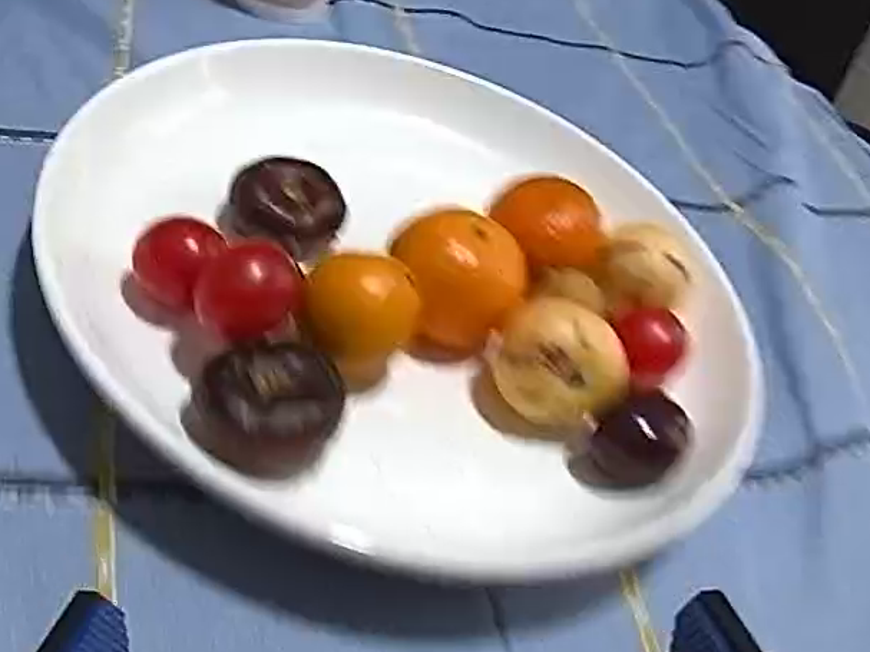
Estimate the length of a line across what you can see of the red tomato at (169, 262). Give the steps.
True span ≈ 2.8 cm
Endpoints: (148, 297), (196, 219)
Span in pixels = √((196 - 148)² + (297 - 219)²) = 92 px
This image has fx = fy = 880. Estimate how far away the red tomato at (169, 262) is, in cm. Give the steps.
Depth = focal length × true span / span in pixels = 880 × 2.8 / 92 = 26.8 cm
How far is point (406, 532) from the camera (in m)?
0.244
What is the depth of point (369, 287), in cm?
25.4
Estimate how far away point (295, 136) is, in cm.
34.9
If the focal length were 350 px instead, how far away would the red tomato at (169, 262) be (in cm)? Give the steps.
Depth = focal length × true span / span in pixels = 350 × 2.8 / 92 = 10.7 cm
